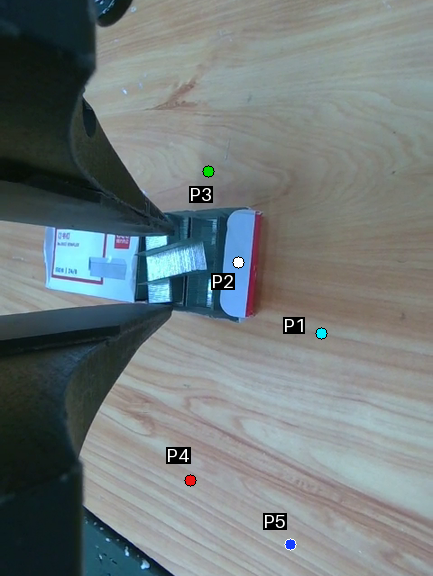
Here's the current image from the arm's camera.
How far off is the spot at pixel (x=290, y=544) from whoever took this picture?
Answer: 5.4 in
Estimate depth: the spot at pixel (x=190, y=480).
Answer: 6.4 in
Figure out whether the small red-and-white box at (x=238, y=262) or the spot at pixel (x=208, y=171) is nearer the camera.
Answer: the small red-and-white box at (x=238, y=262)
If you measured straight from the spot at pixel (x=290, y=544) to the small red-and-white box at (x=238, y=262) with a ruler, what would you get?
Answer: 3.9 in
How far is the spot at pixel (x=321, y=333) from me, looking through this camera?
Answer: 5.2 in
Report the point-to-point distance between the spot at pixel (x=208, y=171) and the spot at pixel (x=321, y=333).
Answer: 3.1 in
